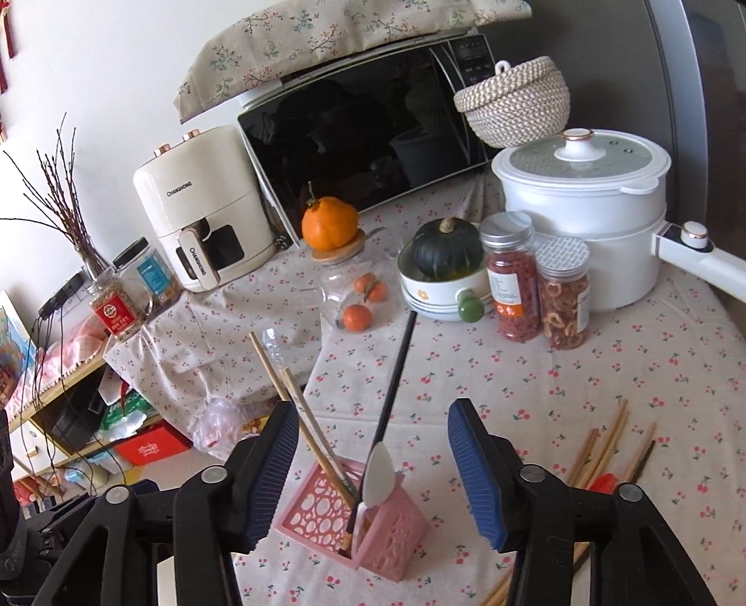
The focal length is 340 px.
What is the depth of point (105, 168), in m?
0.64
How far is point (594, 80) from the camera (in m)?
0.44
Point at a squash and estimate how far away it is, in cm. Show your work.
Location: (330, 219)
Edge pixels: (325, 251), (334, 197)
Size in the image = sqrt((334 - 325)**2 + (251 - 197)**2) = 55 px
True size ~ 7.6 cm
Distance from the camera = focal length * true size / size in the image = 340 * 7.6 / 55 = 47.0 cm
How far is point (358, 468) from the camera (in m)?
0.24
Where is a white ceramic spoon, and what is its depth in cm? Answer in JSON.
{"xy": [379, 482], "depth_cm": 19.3}
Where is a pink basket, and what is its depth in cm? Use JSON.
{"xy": [317, 514], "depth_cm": 24.4}
